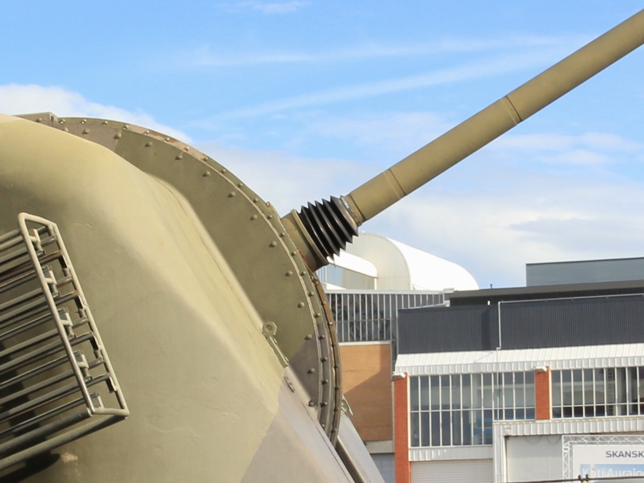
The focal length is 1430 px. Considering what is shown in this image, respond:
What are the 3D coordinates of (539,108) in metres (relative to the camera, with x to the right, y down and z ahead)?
(1.84, -1.13, 12.37)

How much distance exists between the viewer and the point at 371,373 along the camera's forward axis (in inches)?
2510

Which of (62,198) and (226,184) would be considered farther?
(226,184)

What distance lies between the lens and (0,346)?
8.21 m

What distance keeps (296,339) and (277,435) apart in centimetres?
143

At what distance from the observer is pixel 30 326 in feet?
26.4

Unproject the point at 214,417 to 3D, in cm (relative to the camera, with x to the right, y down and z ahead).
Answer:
(-65, 106, 859)

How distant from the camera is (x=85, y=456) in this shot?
324 inches

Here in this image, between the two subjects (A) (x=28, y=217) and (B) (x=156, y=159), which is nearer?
(A) (x=28, y=217)

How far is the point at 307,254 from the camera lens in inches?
459

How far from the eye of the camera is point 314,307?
34.2 ft

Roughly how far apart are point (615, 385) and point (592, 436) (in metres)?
3.06

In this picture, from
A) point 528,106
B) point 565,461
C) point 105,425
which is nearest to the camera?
point 105,425

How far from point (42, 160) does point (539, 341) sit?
50.2 metres

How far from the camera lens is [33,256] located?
791 cm

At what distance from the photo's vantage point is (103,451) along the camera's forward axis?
8250 millimetres

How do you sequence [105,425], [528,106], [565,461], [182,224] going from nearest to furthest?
[105,425]
[182,224]
[528,106]
[565,461]

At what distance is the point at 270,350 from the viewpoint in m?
9.91

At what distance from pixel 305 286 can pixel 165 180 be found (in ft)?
4.19

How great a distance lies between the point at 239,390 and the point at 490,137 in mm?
4408

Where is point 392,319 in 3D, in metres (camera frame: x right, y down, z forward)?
(3.69, 4.07, 75.16)

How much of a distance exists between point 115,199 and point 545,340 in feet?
164

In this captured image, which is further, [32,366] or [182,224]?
[182,224]
